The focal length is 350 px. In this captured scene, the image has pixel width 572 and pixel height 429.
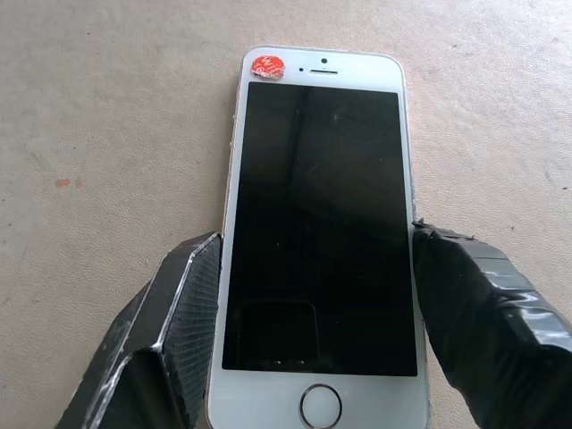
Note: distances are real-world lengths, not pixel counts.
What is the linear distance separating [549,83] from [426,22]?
0.056 metres

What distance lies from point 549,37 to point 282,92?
0.127 metres

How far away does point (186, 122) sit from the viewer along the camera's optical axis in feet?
0.415

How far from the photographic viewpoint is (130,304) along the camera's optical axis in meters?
0.066

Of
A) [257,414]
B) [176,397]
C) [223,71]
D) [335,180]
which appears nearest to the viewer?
[176,397]

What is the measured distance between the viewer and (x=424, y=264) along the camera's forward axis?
9.1 cm

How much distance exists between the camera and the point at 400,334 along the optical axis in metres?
0.093

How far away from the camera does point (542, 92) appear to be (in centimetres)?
14.1

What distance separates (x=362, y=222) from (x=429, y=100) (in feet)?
0.218

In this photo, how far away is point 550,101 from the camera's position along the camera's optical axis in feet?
0.456

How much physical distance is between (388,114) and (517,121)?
0.186 ft

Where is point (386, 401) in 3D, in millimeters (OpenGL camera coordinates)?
(26, -46, -86)

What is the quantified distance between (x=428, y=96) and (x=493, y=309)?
9.9cm

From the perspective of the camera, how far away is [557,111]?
0.137 meters

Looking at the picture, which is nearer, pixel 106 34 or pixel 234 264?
pixel 234 264

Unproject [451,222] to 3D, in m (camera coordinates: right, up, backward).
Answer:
(0.057, -0.003, -0.117)

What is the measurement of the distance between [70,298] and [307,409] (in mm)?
74

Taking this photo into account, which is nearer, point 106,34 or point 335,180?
point 335,180

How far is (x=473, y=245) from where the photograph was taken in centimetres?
7.5

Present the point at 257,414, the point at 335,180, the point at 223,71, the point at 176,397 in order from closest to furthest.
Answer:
the point at 176,397 < the point at 257,414 < the point at 335,180 < the point at 223,71

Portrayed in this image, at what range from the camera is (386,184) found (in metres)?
0.109

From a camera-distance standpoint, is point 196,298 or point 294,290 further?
point 294,290

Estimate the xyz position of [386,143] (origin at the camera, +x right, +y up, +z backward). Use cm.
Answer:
(3.4, 2.3, -11.5)
